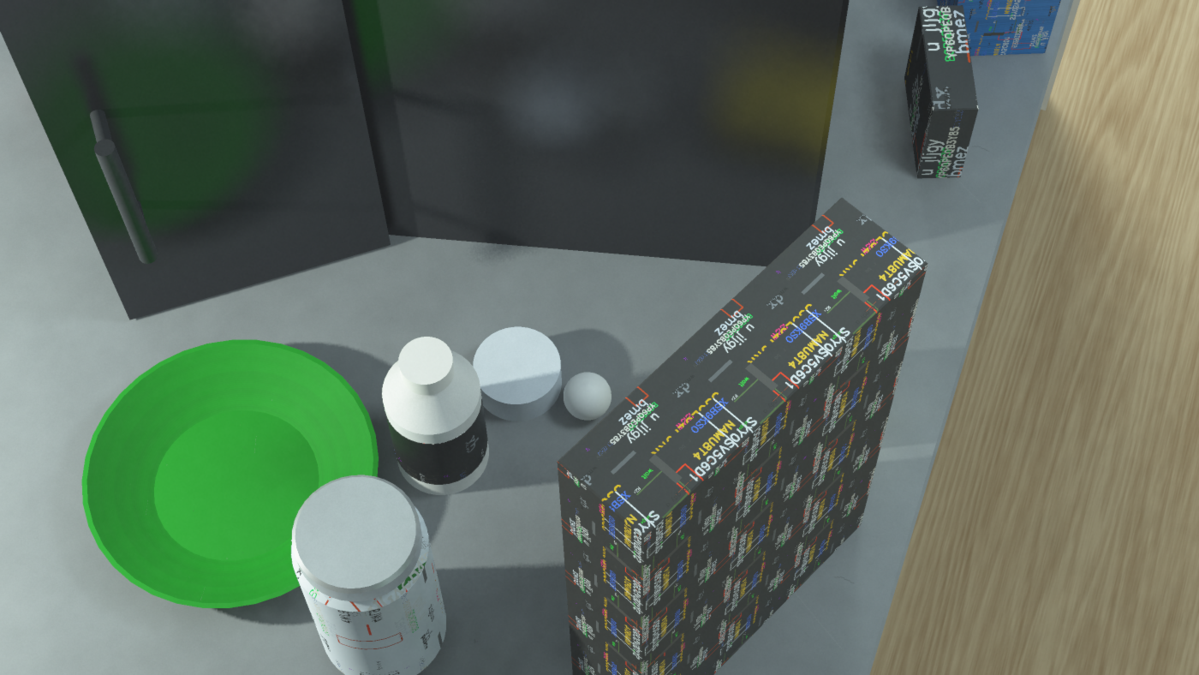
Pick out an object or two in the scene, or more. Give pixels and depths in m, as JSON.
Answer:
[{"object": "box", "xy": [940, 92], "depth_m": 1.226}, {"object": "jar", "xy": [369, 577], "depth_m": 1.007}]

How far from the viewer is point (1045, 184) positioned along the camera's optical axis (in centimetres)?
219.1

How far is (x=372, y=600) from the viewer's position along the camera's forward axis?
1019 mm

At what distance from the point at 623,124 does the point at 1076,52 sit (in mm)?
1276

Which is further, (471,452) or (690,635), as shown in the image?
(471,452)

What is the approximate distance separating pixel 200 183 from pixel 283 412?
0.152 meters

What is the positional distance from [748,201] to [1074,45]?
3.962 ft

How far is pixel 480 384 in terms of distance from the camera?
46.98 inches

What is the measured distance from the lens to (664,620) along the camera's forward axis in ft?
3.152

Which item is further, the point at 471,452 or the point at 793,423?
the point at 471,452

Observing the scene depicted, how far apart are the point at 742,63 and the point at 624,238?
0.201 meters

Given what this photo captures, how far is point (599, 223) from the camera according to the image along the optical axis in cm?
123.3

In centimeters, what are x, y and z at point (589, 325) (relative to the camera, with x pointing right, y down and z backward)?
(-0.6, -0.8, -123.8)

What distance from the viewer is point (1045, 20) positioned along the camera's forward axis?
130.2cm

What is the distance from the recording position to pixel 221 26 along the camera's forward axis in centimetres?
103.5

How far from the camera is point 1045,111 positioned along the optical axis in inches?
88.12

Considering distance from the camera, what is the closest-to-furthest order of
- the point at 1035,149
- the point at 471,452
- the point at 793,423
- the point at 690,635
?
the point at 793,423, the point at 690,635, the point at 471,452, the point at 1035,149

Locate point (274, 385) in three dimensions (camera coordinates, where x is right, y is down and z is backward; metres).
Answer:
(-0.198, 0.029, -1.207)
